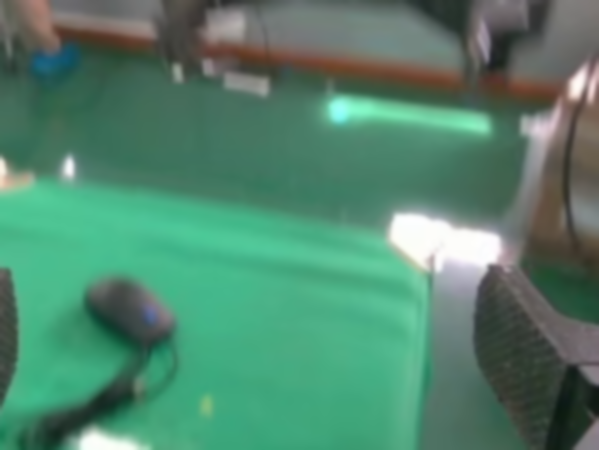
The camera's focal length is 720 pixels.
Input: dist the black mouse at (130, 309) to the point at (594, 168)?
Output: 1.53 m
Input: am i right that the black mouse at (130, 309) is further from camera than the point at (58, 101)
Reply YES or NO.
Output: NO
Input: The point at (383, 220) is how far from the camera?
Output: 2.38 m
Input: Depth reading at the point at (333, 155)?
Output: 2.72 m
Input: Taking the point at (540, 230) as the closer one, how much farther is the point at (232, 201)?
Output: 0.36 m
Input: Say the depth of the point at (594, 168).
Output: 1.91 m
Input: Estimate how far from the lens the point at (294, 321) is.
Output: 0.74 m
